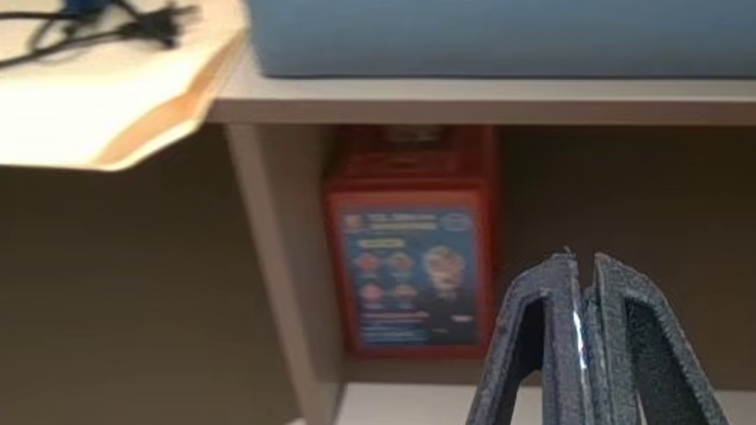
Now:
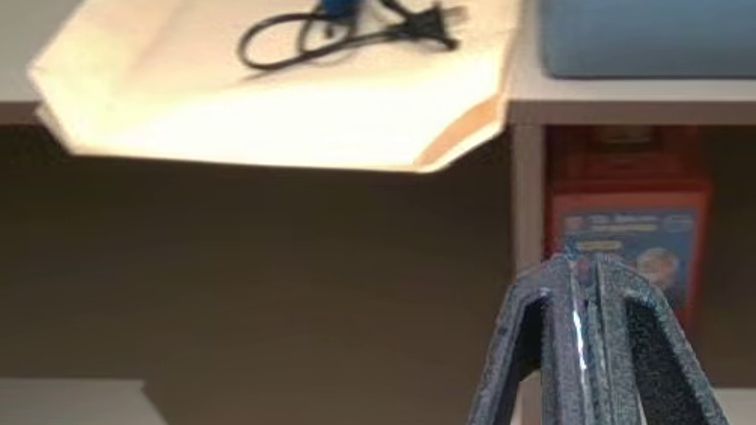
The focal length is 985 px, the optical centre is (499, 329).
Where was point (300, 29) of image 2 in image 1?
[37, 27]
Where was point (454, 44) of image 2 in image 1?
[173, 43]
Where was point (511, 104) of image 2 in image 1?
[216, 103]
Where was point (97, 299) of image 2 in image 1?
out of view
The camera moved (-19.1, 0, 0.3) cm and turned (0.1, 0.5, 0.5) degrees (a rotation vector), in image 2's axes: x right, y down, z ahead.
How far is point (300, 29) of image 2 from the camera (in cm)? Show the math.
In image 1: (37, 27)
Lens distortion: small
Without the rotation = (37, 27) rotated by (-0.1, -0.5, -0.5) degrees = (24, 32)
Disparity in x = 24 - 300 = -276 px
Pixels from centre = 24 - 499 = -475 px
Depth = (focal length * move right - pixels from centre * move ahead) / disparity = (985 * (-19.1) - (-475) * 0.3) / (-276) = (-18813.5 - (-142.5)) / (-276) = -18671 / (-276) = 67.6 cm
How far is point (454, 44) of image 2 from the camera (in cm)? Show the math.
In image 1: (173, 43)
Lens distortion: small
Without the rotation = (173, 43) rotated by (-0.1, -0.5, -0.5) degrees = (161, 47)
Disparity in x = 161 - 454 = -293 px
Pixels from centre = 161 - 499 = -338 px
Depth = (focal length * move right - pixels from centre * move ahead) / disparity = (985 * (-19.1) - (-338) * 0.3) / (-293) = (-18813.5 - (-101.4)) / (-293) = -18712.1 / (-293) = 63.9 cm
